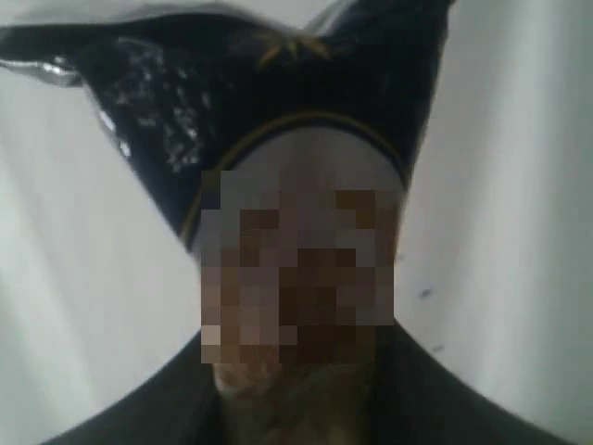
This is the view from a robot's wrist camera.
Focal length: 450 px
which farther the surface at (459, 196) or the surface at (136, 415) ... The surface at (459, 196).
camera depth of the surface at (65, 290) ... 46.3cm.
the surface at (402, 431) depth ... 6.7cm.
